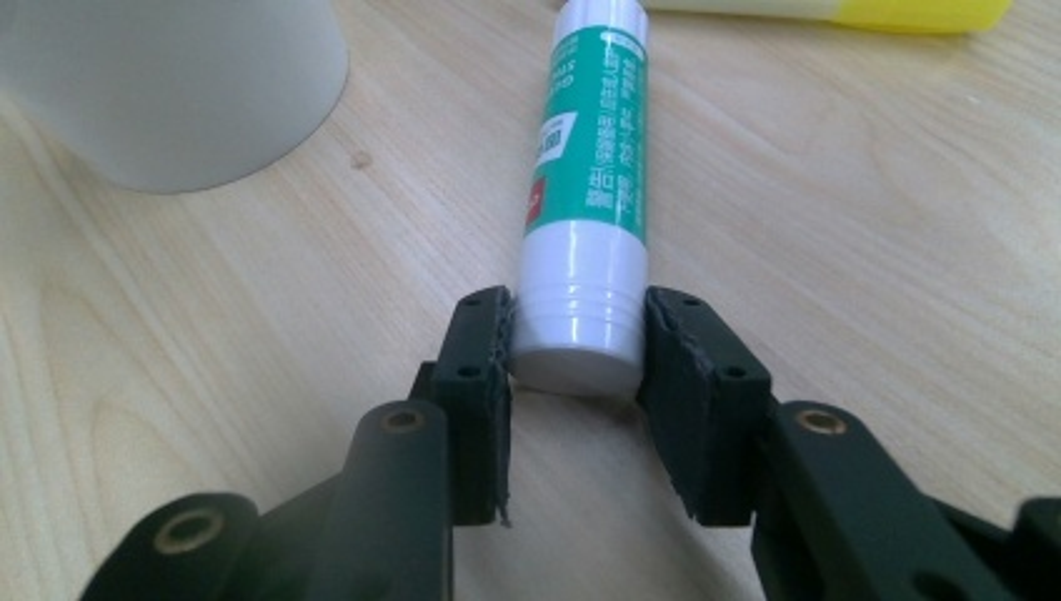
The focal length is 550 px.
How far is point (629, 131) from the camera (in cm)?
10.6
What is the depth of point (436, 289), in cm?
12.6
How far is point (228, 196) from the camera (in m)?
0.144
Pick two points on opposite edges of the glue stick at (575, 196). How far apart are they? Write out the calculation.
Real size ≈ 2.1 cm
Edge pixels: (531, 194), (644, 200)
Apparent size = √((644 − 531)² + (200 − 194)²) = 113 px
